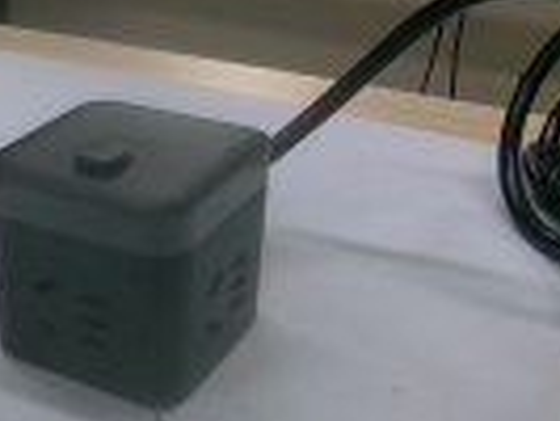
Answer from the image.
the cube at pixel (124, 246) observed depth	21.3 centimetres
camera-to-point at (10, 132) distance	39.0 centimetres
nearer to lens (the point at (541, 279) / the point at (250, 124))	the point at (541, 279)
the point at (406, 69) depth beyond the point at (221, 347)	128.6 centimetres
